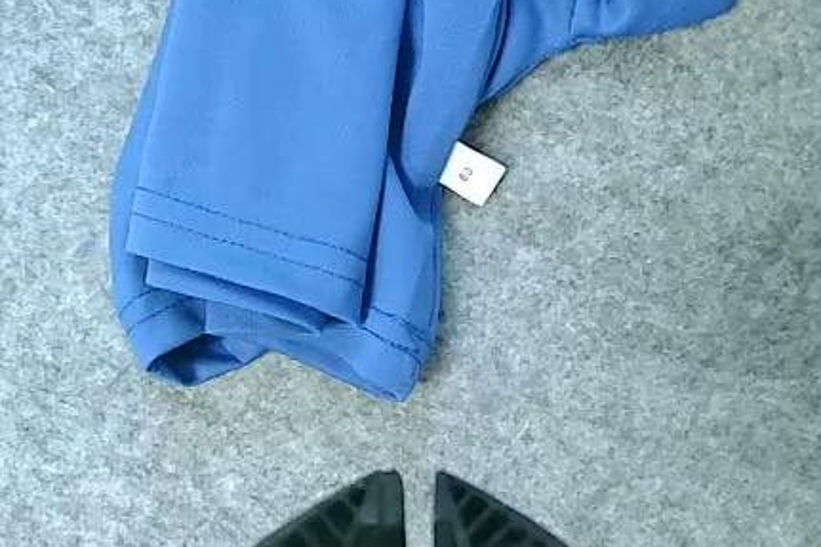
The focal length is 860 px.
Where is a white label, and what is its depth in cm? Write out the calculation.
Position in the image: (471, 174)
Edge pixels: (446, 162), (495, 188)
Span in pixels = √((495 - 446)² + (188 - 162)²) = 55 px
Physical span ≈ 1.3 cm
Depth = focal length × physical span / span in pixels = 860 × 1.3 / 55 = 20.3 cm
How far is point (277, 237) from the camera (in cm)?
19.2
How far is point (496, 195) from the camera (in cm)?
21.0
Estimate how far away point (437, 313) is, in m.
0.205
